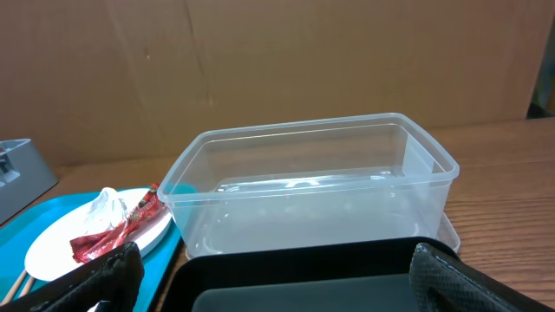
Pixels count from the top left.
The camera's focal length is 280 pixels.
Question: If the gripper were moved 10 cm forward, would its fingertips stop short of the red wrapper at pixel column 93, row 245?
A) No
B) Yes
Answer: B

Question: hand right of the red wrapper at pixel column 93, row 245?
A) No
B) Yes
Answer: B

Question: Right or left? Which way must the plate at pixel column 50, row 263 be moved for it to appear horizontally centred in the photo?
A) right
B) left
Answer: A

